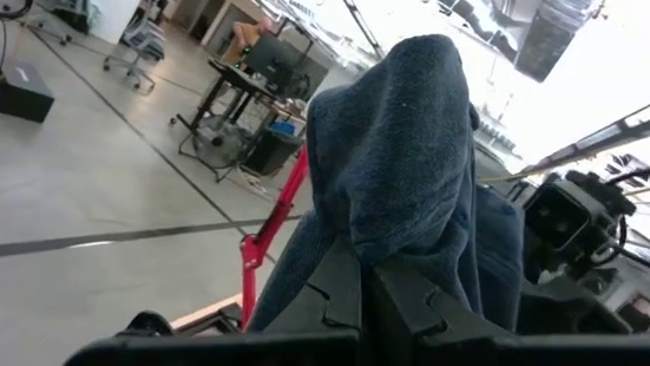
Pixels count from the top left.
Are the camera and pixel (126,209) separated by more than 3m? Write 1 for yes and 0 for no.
0

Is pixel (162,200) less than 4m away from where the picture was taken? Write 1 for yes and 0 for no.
1

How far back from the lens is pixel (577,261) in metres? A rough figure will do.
0.3

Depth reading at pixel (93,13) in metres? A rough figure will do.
4.8

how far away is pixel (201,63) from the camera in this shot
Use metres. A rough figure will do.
5.5

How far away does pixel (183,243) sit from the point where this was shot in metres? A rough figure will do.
2.6

